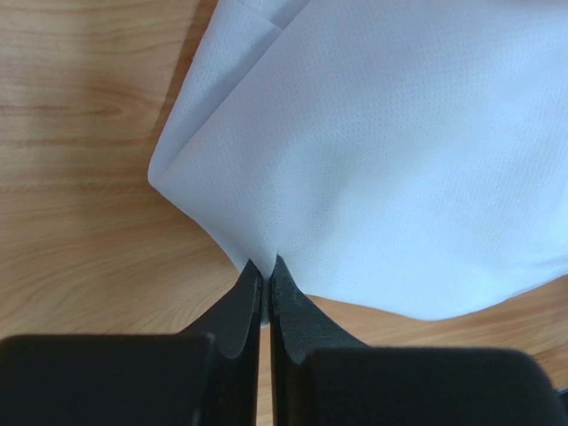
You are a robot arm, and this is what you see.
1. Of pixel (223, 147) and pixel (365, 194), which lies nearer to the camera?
Pixel (223, 147)
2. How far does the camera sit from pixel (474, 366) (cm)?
3.2 centimeters
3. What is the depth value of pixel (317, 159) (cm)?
13.8 centimeters
